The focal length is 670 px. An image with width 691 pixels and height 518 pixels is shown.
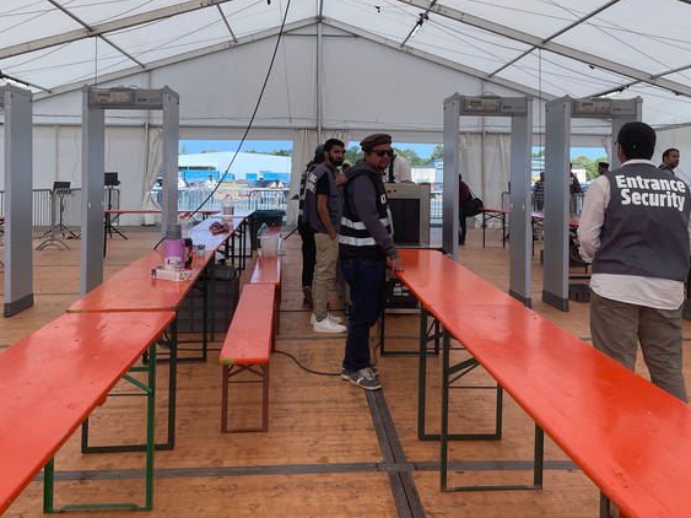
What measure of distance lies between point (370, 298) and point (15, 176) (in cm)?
357

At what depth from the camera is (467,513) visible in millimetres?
2271

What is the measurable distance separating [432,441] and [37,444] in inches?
78.0

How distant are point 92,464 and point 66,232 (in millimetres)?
11337

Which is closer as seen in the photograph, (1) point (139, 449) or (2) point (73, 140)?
(1) point (139, 449)

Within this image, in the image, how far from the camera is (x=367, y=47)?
14854 millimetres

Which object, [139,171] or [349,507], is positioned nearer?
[349,507]

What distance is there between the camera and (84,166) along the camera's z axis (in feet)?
18.8

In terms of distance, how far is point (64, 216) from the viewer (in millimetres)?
13986

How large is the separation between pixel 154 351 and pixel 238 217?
18.1 ft

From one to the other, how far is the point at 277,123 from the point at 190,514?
13.0 meters

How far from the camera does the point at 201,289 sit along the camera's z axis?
505 cm

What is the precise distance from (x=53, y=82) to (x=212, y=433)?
42.3 ft

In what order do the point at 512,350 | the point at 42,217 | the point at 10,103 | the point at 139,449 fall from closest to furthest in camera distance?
the point at 512,350, the point at 139,449, the point at 10,103, the point at 42,217

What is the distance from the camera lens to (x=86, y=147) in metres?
5.73

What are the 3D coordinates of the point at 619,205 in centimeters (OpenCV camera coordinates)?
(92, -18, 224)

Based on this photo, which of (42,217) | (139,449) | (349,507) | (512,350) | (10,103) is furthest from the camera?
(42,217)

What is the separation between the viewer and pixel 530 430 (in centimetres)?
308

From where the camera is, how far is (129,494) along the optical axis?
243 centimetres

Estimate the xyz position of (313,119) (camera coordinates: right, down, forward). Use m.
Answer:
(-0.70, -3.07, 14.73)

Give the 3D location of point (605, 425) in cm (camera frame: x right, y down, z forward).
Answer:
(53, 34, 136)

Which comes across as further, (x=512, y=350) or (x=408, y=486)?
(x=408, y=486)

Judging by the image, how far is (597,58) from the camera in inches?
453
